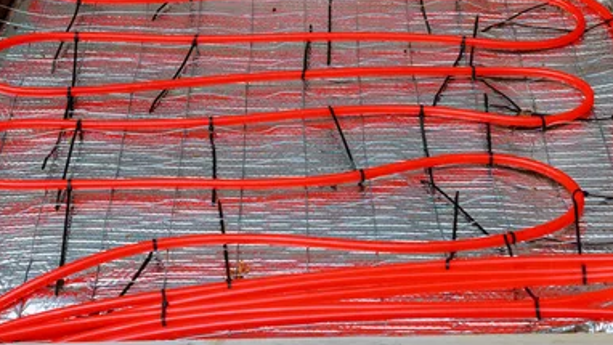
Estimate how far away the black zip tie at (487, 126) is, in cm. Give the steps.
Opposite edges: (485, 92), (490, 165)
Physical size ≈ 19.4 cm
Apparent size = sqrt((490 - 485)^2 + (165 - 92)^2) = 73 px
Focal length ≈ 1110 px
Depth = focal length * physical size / apparent size = 1110 * 19.4 / 73 = 295.0 cm
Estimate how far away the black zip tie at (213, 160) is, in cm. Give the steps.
Opposite edges: (211, 117), (215, 204)
Physical size ≈ 23.2 cm
Apparent size = sqrt((215 - 211)^2 + (204 - 117)^2) = 87 px
Depth = focal length * physical size / apparent size = 1110 * 23.2 / 87 = 296.0 cm
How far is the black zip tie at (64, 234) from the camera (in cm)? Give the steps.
Opposite edges: (68, 186), (59, 295)
Physical size ≈ 26.8 cm
Apparent size = sqrt((68 - 59)^2 + (295 - 186)^2) = 109 px
Depth = focal length * physical size / apparent size = 1110 * 26.8 / 109 = 272.9 cm
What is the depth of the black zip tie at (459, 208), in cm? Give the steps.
Opposite edges: (430, 185), (488, 233)
Physical size ≈ 18.6 cm
Apparent size = sqrt((488 - 430)^2 + (233 - 185)^2) = 75 px
Depth = focal length * physical size / apparent size = 1110 * 18.6 / 75 = 275.3 cm
